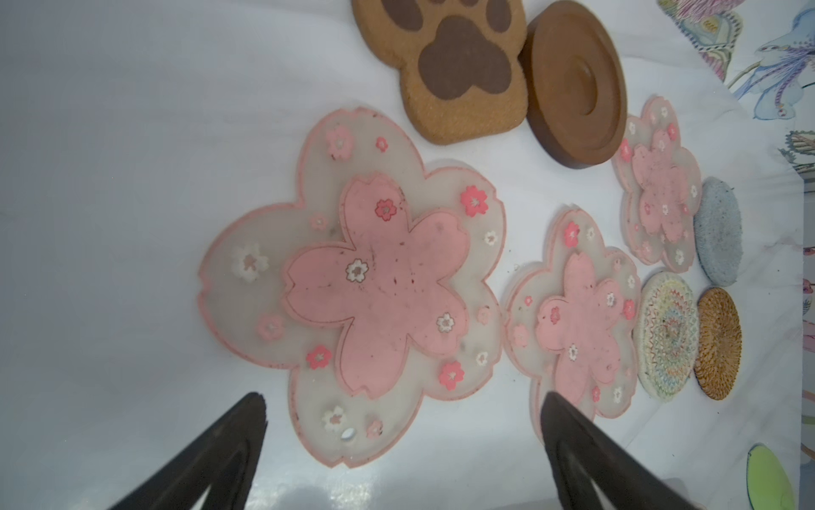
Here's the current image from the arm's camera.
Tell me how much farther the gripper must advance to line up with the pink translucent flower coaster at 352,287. 5.3 centimeters
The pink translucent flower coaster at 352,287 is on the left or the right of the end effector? left
